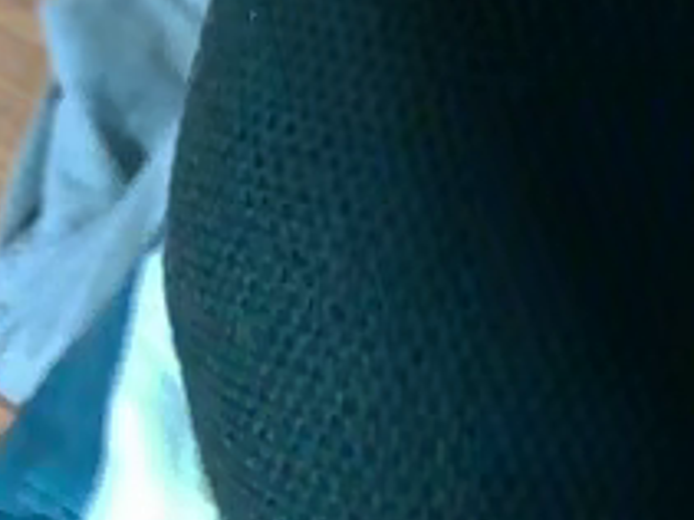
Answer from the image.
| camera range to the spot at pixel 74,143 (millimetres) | 338 |
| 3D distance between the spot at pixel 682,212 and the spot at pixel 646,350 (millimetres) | 7 |
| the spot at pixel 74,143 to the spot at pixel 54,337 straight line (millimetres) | 61 |
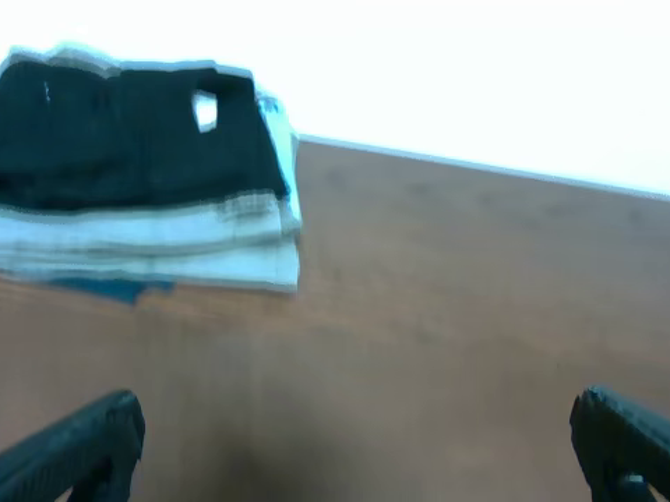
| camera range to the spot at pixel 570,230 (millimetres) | 565 |
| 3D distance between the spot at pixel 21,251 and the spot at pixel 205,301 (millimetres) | 136 |
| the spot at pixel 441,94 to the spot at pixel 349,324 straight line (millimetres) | 374 |
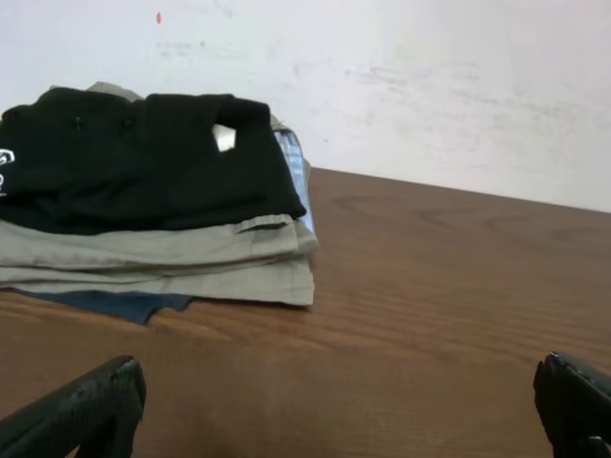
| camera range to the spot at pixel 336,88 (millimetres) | 558 |
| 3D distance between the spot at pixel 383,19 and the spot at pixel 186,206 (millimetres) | 356 |
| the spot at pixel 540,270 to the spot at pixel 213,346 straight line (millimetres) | 376 |
